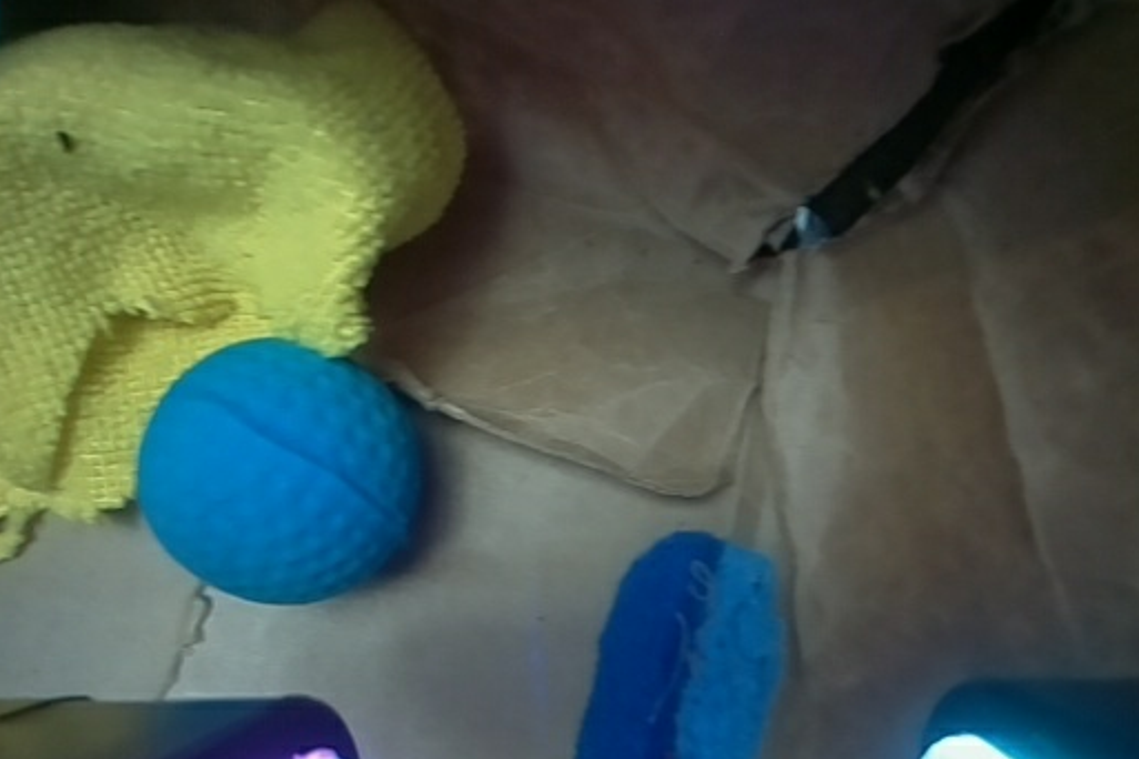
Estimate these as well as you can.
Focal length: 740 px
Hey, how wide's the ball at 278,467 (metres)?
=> 0.038 metres.
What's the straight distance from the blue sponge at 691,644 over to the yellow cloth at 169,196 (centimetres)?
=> 10.4 centimetres.
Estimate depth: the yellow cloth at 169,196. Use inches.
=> 4.1 inches.
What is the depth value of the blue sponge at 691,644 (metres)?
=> 0.114 metres.
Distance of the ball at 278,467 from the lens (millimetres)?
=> 96 millimetres.
